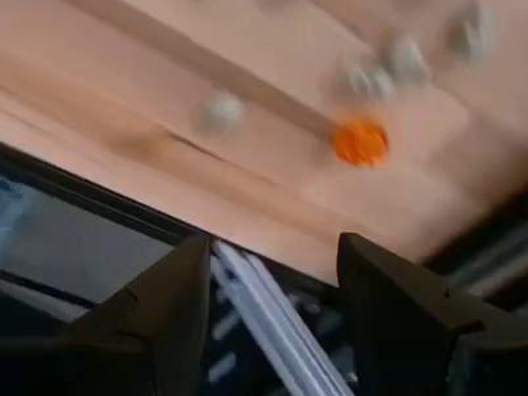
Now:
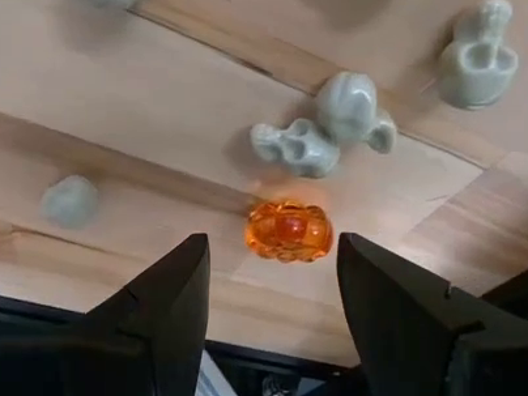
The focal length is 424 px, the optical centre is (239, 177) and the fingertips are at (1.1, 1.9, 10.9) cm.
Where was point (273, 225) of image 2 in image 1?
[360, 141]
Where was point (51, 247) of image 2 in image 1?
[189, 155]
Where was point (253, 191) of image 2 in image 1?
[338, 116]
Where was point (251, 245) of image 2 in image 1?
[342, 156]
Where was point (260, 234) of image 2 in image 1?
[349, 148]
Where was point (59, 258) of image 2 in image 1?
[192, 165]
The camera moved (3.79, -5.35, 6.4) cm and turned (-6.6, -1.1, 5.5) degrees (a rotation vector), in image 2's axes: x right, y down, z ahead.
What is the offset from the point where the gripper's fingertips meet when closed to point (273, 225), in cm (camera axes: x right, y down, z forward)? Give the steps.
Match in image 1: (360, 141)
Lens distortion: small
With the camera's turn undone = (360, 141) rotated by (6.6, 1.1, -5.5) degrees = (365, 79)
Parallax in y = 79 - 225 = -146 px
Pixels from centre = 79 - 177 = -98 px
Depth = (focal length · move down - pixels from centre · move ahead) / parallax = (424 · (-5.35) - (-98) · 6.4) / (-146) = (-2268.4 - (-627.2)) / (-146) = -1641.2 / (-146) = 11.2 cm
Right of the camera = (x - centre x) · depth / focal length = (273 - 239) · 11.2 / 424 = 0.9 cm
Down from the camera = (y - centre y) · depth / focal length = (225 - 177) · 11.2 / 424 = 1.3 cm
Offset = (right, down, depth) - fingertips = (0.9, 1.3, 11.2) - (1.1, 1.9, 10.9) = (-0.2, -0.6, 0.3) cm
Is that point where the fingertips would close? yes
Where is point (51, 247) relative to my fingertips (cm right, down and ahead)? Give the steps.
Match in image 1: (189, 155)
Lens distortion: small
With the camera's turn undone = (189, 155) rotated by (6.6, 1.1, -5.5) degrees = (192, 110)
Parallax in x = 192 - 51 = 141 px
Pixels from centre = 192 - 239 = -47 px
Depth = (focal length · move right - pixels from centre · move ahead) / parallax = (424 · 3.79 - (-47) · 6.4) / 141 = (1606.96 - (-300.8)) / 141 = 1907.76 / 141 = 13.5 cm
Right of the camera = (x - centre x) · depth / focal length = (51 - 239) · 13.5 / 424 = -6.0 cm
Down from the camera = (y - centre y) · depth / focal length = (247 - 177) · 13.5 / 424 = 2.2 cm
Offset = (right, down, depth) - fingertips = (-6.0, 2.2, 13.5) - (1.1, 1.9, 10.9) = (-7.1, 0.3, 2.6) cm
Is that point where the fingertips would close? no
